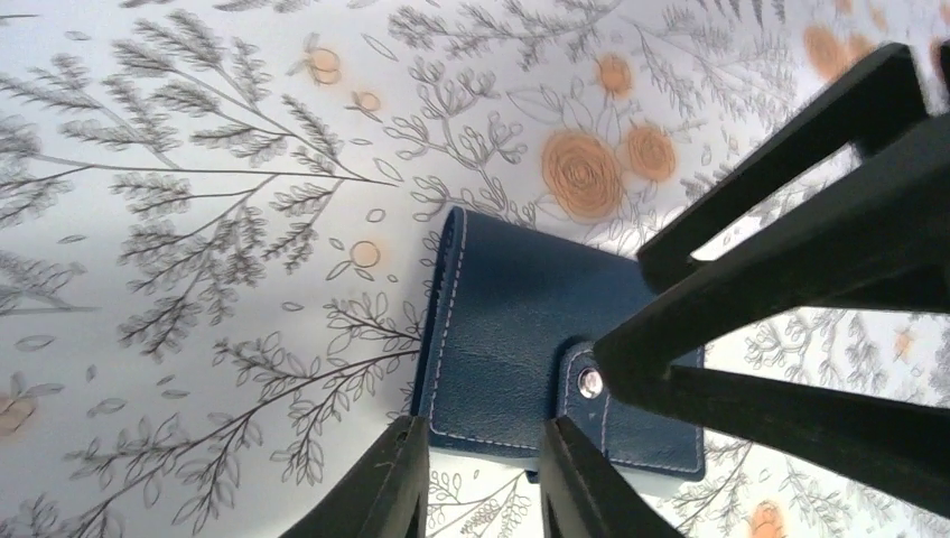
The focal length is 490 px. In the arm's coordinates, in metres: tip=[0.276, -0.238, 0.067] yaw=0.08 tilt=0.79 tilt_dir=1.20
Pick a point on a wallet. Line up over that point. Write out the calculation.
Wallet: at (532, 294)
Going straight down, the gripper lands at: (407, 427)
Error right in the image ≈ 0.035 m
Error up in the image ≈ 0.041 m
Image right, in the arm's axes = (cos(yaw), sin(yaw)) = (cos(0.08), sin(0.08)) = (0.997, 0.080)
Image up, in the arm's axes = (-sin(yaw), cos(yaw)) = (-0.080, 0.997)
Move = error right × image right + error up × image up = 0.035 × (0.997, 0.080) + 0.041 × (-0.080, 0.997) = (0.032, 0.044) m
New position = tip + move = (0.276, -0.238) + (0.032, 0.044) = (0.308, -0.194) m
Distance to move = √(0.032² + 0.044²) = 0.054 m
Lined up to begin with (within 0.02 m)? 0.054 ≥ 0.02, so no
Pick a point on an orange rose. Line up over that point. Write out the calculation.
Orange rose: at (578, 161)
Going straight down, the gripper lands at: (407, 427)
Error right in the image ≈ 0.068 m
Error up in the image ≈ 0.103 m
Image right, in the arm's axes = (cos(yaw), sin(yaw)) = (cos(0.08), sin(0.08)) = (0.997, 0.080)
Image up, in the arm's axes = (-sin(yaw), cos(yaw)) = (-0.080, 0.997)
Move = error right × image right + error up × image up = 0.068 × (0.997, 0.080) + 0.103 × (-0.080, 0.997) = (0.060, 0.108) m
New position = tip + move = (0.276, -0.238) + (0.060, 0.108) = (0.336, -0.130) m
Distance to move = √(0.060² + 0.108²) = 0.124 m
Lined up to begin with (within 0.02 m)? 0.124 ≥ 0.02, so no
